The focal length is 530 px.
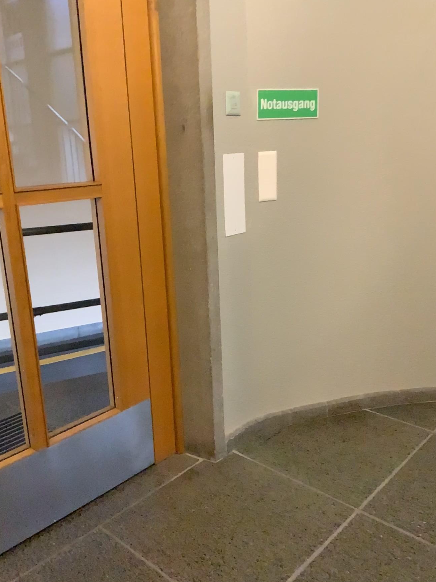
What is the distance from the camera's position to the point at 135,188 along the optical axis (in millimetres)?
2042

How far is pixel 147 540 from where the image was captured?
1.89 meters

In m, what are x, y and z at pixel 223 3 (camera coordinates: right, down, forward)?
(0.02, -1.10, 2.03)

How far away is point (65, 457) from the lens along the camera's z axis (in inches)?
77.4

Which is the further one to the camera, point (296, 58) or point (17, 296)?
point (296, 58)

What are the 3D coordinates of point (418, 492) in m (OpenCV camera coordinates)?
(0.78, 0.78, 2.10)

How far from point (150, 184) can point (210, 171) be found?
241 mm

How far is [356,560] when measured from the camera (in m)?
1.77

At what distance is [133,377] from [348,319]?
110cm

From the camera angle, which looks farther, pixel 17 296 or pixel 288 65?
pixel 288 65

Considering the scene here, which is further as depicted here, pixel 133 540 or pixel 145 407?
pixel 145 407

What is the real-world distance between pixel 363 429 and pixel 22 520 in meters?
1.54

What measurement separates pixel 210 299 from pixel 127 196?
528mm

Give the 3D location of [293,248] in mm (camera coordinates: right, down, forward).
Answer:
(344, -190, 2432)

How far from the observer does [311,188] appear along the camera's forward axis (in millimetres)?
2395

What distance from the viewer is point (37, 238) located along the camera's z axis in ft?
9.46

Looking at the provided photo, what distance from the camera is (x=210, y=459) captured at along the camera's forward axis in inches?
92.5

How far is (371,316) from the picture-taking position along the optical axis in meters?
2.67

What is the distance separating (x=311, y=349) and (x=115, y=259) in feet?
3.66

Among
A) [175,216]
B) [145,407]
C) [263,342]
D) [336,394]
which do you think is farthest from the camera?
[336,394]

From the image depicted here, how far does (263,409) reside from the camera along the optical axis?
2.58 m

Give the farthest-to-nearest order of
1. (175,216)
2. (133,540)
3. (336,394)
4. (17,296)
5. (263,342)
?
1. (336,394)
2. (263,342)
3. (175,216)
4. (133,540)
5. (17,296)

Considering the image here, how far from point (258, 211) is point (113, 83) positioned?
2.65 ft
